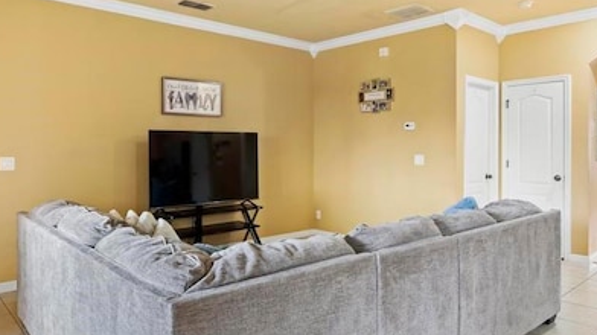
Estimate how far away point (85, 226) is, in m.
2.346
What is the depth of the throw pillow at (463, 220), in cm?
261.3
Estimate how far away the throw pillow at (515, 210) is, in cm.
307.6
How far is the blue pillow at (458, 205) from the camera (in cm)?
325.4
